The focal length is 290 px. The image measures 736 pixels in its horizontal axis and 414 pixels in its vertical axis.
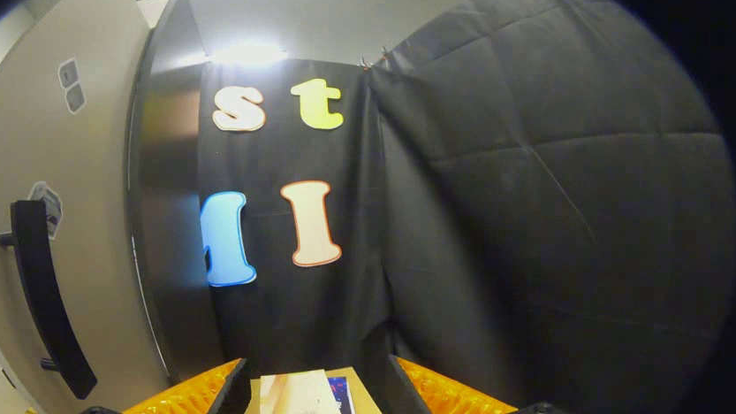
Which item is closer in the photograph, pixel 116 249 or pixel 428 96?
pixel 116 249

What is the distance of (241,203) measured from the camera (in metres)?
0.768

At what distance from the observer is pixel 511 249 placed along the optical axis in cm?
56.7

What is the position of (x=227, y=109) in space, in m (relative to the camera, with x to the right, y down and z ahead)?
(-0.459, -0.401, 0.829)

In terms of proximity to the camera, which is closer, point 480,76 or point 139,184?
point 139,184

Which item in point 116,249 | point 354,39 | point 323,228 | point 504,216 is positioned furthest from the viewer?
point 354,39

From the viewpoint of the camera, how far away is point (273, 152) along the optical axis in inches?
34.80

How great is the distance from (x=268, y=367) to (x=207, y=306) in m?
0.419

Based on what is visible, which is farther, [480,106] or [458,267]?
[458,267]

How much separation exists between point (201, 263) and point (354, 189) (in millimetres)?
610

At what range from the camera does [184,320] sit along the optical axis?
0.346 metres

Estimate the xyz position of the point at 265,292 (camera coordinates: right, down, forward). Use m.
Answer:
(-0.311, 0.295, 0.780)

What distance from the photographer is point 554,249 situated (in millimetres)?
467

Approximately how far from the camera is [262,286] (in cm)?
78.0

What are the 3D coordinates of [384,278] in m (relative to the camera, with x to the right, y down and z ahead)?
(0.063, 0.275, 0.938)

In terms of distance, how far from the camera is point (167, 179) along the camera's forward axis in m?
0.353

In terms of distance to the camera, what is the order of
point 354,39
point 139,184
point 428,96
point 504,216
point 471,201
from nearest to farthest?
point 139,184, point 504,216, point 471,201, point 428,96, point 354,39

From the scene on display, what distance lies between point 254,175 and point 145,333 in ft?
2.204

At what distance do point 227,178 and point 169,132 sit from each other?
45.3cm

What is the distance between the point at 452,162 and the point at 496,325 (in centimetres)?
48.3

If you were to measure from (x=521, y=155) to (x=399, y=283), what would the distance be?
0.576 m

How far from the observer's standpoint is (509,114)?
55.4cm

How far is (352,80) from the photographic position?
1089mm
